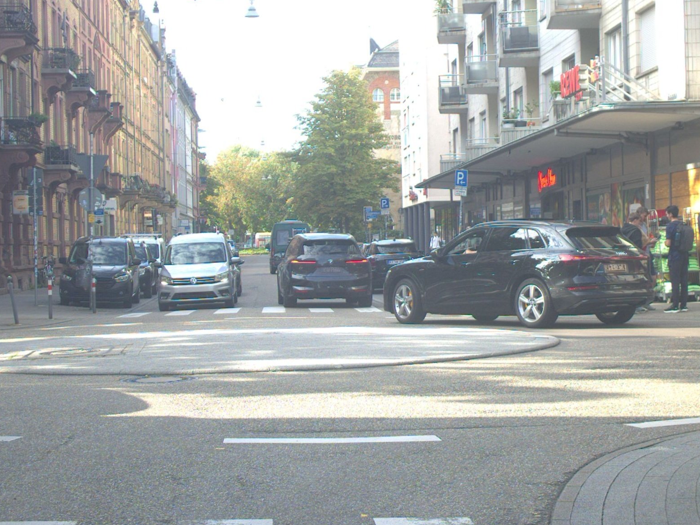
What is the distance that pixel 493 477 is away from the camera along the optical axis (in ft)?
30.6

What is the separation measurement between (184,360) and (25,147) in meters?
31.7

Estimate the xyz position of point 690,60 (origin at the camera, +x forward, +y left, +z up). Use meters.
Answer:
(28.58, -6.28, 3.71)

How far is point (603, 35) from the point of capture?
1465 inches

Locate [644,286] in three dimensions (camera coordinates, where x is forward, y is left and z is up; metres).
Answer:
(22.44, -4.26, -0.35)

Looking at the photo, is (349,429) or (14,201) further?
(14,201)

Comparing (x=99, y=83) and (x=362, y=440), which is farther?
(x=99, y=83)

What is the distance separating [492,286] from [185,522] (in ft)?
52.8

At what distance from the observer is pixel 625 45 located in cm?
3456

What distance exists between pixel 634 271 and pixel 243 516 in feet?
48.8

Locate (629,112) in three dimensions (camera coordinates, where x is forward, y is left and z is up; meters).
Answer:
(28.21, -5.10, 2.71)

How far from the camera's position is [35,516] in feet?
26.9

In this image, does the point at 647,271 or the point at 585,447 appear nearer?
the point at 585,447

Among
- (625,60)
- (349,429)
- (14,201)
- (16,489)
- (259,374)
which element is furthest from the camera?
(14,201)

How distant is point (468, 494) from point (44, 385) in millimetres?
7237

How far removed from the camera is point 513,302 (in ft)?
77.0

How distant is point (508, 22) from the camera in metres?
53.1

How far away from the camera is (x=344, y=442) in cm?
1095

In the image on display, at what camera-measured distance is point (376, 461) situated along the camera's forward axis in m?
10.1

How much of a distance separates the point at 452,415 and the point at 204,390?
2911 mm

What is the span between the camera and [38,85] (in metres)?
53.4

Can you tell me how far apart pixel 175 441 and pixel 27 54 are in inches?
1565

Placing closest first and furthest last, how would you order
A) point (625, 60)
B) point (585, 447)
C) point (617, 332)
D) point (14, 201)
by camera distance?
point (585, 447)
point (617, 332)
point (625, 60)
point (14, 201)
